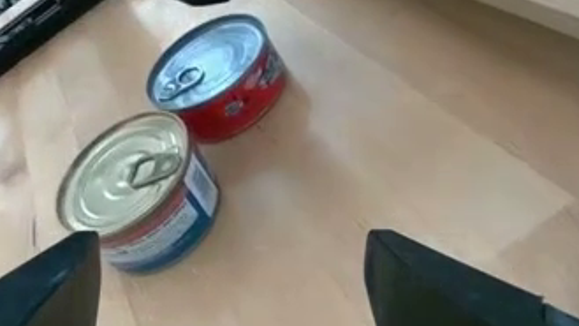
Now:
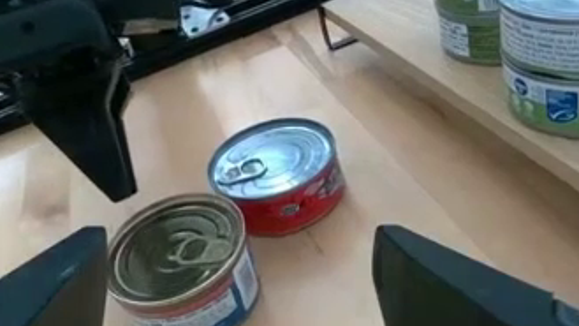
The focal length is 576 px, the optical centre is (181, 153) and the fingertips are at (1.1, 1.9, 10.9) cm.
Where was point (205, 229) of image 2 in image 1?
[151, 148]
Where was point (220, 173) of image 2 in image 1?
[160, 90]
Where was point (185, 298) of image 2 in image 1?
[143, 218]
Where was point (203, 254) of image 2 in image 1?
[153, 172]
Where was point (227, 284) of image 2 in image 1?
[182, 195]
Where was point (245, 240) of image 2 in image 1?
[192, 148]
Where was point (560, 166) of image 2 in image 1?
out of view
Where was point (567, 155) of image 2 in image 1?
out of view
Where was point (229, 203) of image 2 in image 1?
[172, 117]
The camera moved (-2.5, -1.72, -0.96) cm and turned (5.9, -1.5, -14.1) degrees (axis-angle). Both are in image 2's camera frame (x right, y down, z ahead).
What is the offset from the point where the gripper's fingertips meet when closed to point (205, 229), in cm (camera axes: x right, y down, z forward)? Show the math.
In image 1: (151, 148)
Lens distortion: small
Without the rotation = (151, 148) rotated by (-5.9, 1.5, 14.1) degrees = (161, 202)
Disparity in x = 161 - 205 = -44 px
Pixels from centre = 161 - 181 = -20 px
Depth = (focal length * move right - pixels from centre * move ahead) / disparity = (576 * (-2.5) - (-20) * (-0.96)) / (-44) = (-1440 - 19.2) / (-44) = -1459.2 / (-44) = 33.2 cm
Right of the camera = (x - centre x) * depth / focal length = (205 - 181) * 33.2 / 576 = 1.4 cm
Down from the camera = (y - centre y) * depth / focal length = (229 - 153) * 33.2 / 576 = 4.4 cm
From the fingertips = (right, down, depth) - fingertips = (1.4, 4.4, 33.2) - (1.1, 1.9, 10.9) = (0.3, 2.5, 22.3) cm
Between the fingers? no
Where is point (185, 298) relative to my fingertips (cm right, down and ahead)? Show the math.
In image 1: (143, 218)
Lens distortion: small
Without the rotation = (143, 218) rotated by (-5.9, 1.5, 14.1) degrees = (135, 269)
Disparity in x = 135 - 185 = -50 px
Pixels from centre = 135 - 181 = -46 px
Depth = (focal length * move right - pixels from centre * move ahead) / disparity = (576 * (-2.5) - (-46) * (-0.96)) / (-50) = (-1440 - 44.16) / (-50) = -1484.16 / (-50) = 29.7 cm
Right of the camera = (x - centre x) * depth / focal length = (185 - 181) * 29.7 / 576 = 0.2 cm
Down from the camera = (y - centre y) * depth / focal length = (298 - 153) * 29.7 / 576 = 7.5 cm
From the fingertips = (right, down, depth) - fingertips = (0.2, 7.5, 29.7) - (1.1, 1.9, 10.9) = (-0.9, 5.6, 18.8) cm
Between the fingers? no
